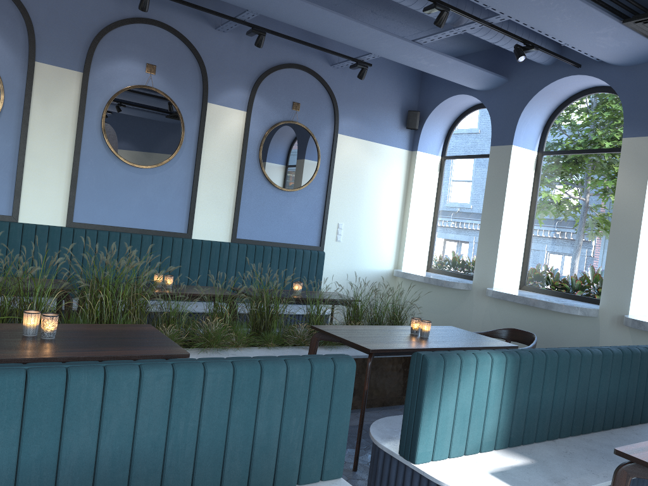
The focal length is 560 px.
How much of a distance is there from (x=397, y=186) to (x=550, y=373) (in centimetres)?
506

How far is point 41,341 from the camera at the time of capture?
106 inches

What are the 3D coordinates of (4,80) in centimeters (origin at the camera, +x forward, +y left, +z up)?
(517, 295, 150)

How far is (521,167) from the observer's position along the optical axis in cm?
666

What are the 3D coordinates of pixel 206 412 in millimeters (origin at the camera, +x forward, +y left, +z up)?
(1947, 407, -587)

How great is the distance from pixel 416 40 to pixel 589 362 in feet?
12.5

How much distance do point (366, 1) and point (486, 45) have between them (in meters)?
1.77

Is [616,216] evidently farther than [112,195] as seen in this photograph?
No

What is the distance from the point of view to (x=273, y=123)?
22.0 ft

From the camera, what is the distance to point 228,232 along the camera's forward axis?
653cm

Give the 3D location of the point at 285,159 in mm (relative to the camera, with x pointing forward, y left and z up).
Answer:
(6842, 467, 1022)

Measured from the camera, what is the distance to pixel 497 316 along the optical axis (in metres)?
6.49

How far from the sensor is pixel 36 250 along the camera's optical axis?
538 centimetres

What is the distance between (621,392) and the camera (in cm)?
346

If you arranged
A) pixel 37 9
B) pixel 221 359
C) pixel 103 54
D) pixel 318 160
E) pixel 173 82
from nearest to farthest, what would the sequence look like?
pixel 221 359
pixel 37 9
pixel 103 54
pixel 173 82
pixel 318 160

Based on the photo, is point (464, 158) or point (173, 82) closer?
point (173, 82)

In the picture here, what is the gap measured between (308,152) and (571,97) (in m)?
3.14

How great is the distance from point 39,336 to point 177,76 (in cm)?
397

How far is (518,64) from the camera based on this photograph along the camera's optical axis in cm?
655

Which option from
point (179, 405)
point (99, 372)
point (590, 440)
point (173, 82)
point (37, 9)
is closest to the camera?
point (99, 372)

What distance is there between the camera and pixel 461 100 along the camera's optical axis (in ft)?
24.7

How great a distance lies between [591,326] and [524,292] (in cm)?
99
